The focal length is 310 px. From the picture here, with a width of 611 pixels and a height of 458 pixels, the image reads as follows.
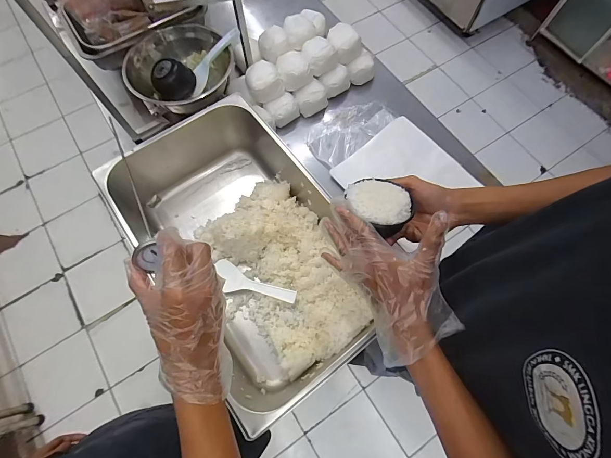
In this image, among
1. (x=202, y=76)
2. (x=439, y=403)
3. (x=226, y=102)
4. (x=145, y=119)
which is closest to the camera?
(x=439, y=403)

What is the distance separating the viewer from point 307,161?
733mm

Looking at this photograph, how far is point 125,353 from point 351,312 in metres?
1.33

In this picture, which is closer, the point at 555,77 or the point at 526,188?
the point at 526,188

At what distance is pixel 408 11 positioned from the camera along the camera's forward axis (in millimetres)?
2062

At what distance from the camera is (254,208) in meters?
0.66

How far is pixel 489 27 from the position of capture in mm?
1881

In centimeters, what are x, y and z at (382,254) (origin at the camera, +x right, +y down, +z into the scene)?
(9.1, 3.0, 36.8)

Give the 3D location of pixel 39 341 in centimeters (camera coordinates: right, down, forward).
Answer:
(-127.7, 54.1, 149.2)

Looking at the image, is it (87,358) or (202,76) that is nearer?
(202,76)

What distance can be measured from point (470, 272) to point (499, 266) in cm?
5.7

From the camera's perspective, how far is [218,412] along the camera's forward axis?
1.174 feet

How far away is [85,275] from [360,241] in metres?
1.59

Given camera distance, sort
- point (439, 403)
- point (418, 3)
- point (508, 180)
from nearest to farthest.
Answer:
1. point (439, 403)
2. point (508, 180)
3. point (418, 3)

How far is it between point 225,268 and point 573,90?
2284 mm

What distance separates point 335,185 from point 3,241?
1.89 m

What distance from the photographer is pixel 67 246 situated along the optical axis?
1605 millimetres

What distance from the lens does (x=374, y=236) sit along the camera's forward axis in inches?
15.05

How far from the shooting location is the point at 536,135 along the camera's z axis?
177.4 centimetres

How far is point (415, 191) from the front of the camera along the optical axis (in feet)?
1.47

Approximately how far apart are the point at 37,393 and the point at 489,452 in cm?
179.7

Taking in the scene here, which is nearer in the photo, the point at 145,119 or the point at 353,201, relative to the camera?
the point at 353,201

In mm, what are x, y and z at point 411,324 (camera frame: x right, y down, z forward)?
(122, 110, 357)
